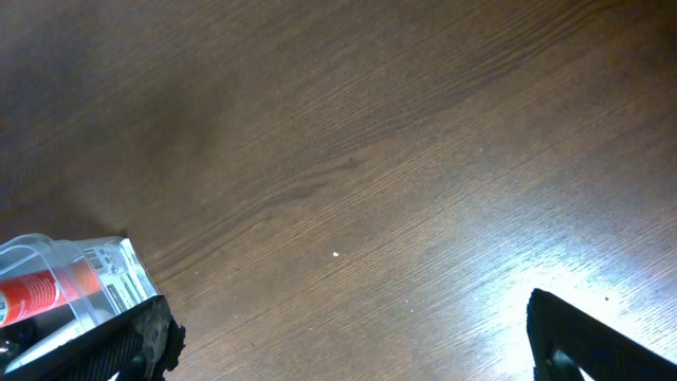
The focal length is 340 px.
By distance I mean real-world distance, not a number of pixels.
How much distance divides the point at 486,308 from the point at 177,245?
0.959 feet

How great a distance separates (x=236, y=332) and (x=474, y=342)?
22.0 cm

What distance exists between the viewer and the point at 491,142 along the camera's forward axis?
1.026 feet

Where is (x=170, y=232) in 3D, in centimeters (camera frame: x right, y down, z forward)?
(-15.5, 4.1, 32.3)

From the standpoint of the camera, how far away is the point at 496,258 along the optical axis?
12.27 inches

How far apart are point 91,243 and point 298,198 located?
0.172 metres

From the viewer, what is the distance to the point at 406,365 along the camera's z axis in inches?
12.36

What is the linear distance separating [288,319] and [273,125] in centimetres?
18.0

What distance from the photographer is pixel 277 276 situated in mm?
319

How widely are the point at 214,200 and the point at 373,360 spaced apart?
0.210 m

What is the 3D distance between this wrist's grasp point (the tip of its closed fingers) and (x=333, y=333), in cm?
24.3

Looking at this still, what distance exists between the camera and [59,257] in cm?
23.1

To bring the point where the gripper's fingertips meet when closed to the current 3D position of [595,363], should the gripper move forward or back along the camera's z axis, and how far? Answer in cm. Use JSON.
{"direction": "back", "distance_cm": 3.0}

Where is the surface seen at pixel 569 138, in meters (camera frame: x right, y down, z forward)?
(0.213, -0.047, 0.310)

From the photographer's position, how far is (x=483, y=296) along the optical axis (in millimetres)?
312

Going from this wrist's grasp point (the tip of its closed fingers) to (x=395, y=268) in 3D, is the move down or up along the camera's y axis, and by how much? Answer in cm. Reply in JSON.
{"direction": "down", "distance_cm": 3.8}

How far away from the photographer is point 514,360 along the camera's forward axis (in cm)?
31.0

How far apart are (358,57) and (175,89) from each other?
17.5cm

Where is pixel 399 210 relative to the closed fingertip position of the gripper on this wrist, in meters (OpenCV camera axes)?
(0.059, -0.016, 0.220)

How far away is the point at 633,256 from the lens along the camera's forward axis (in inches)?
12.09

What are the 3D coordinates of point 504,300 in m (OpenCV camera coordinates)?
(0.154, 0.101, 0.311)

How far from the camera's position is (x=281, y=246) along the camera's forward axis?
319 mm
